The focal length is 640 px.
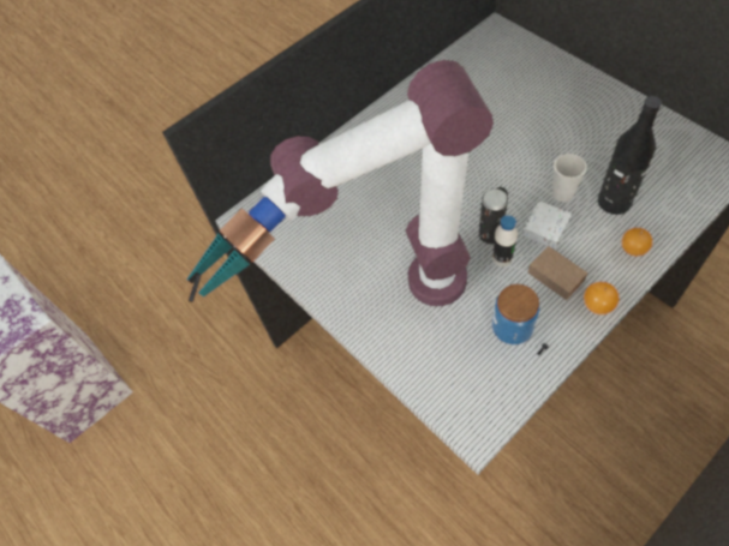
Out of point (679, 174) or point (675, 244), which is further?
point (679, 174)

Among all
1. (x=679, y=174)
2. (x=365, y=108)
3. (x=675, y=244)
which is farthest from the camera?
(x=365, y=108)

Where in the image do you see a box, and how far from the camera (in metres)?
(557,273), 1.304 metres

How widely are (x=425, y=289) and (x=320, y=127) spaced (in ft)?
1.689

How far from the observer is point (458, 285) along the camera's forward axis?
4.304 feet

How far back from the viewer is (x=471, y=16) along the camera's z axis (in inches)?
67.67

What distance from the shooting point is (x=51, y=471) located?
1.967 meters

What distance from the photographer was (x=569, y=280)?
1293 millimetres

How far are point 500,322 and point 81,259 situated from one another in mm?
1731

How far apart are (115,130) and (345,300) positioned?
1781 mm

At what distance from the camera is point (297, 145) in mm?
1104

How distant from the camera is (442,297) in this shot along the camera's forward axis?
1.301 meters

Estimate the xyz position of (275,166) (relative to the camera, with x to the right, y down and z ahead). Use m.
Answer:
(-0.153, -0.185, 1.115)

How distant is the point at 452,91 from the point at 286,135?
0.673 metres

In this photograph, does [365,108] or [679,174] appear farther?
[365,108]

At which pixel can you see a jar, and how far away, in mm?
[515,313], 1182 mm

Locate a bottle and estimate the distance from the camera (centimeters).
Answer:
(629, 161), 125.7 centimeters

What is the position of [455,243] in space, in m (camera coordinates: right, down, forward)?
(0.170, -0.056, 1.189)

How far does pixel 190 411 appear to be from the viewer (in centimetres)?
202.1

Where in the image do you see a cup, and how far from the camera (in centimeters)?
[569,168], 141.1 centimeters

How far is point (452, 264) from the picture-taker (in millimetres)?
1215
